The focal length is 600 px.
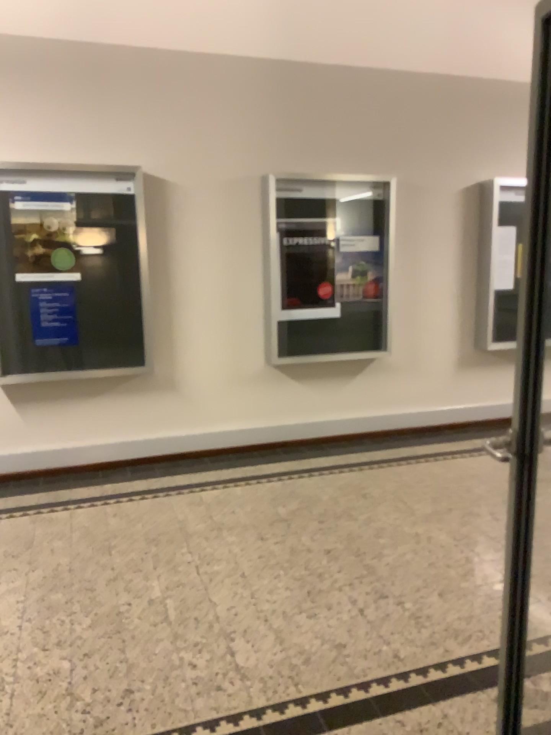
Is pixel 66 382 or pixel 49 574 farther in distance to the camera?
pixel 66 382

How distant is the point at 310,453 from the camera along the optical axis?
4.82 metres

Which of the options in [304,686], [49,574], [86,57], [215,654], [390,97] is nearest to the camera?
[304,686]

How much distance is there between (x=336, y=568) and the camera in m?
3.00

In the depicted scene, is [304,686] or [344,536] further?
[344,536]

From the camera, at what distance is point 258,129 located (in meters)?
4.63

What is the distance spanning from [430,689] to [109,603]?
1.42m

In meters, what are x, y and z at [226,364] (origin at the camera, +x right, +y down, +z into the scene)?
(-0.39, 0.04, 4.84)

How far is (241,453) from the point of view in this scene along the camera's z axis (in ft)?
15.8

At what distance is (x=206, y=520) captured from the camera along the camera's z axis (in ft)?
11.9

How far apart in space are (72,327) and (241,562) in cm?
219

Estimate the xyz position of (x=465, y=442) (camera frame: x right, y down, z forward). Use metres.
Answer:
(1.57, 0.68, 4.93)

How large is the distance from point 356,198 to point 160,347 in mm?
1981

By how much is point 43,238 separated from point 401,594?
3.25 meters

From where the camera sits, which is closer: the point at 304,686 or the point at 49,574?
the point at 304,686

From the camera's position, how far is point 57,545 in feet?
10.7

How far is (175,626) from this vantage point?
8.30 ft

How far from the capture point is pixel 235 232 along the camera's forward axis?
4.70 meters

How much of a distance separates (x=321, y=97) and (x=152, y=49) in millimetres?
1346

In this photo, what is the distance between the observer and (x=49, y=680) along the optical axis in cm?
220

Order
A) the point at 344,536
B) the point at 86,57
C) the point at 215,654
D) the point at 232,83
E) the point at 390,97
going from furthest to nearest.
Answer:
the point at 390,97
the point at 232,83
the point at 86,57
the point at 344,536
the point at 215,654

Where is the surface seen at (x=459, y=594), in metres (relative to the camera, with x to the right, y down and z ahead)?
(0.85, 1.08, 2.74)

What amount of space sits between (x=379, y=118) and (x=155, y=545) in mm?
3760
